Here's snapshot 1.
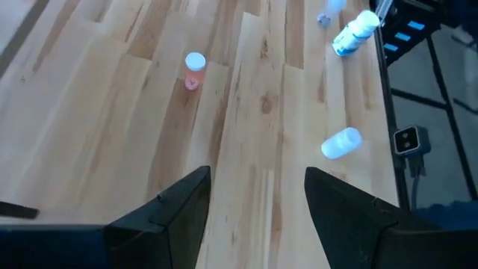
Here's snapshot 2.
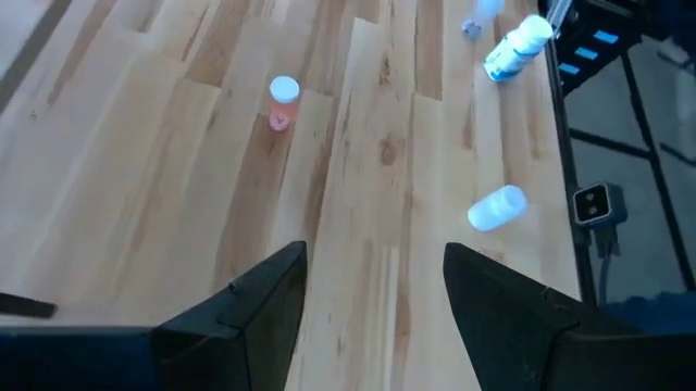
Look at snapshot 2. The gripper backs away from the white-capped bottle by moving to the left.
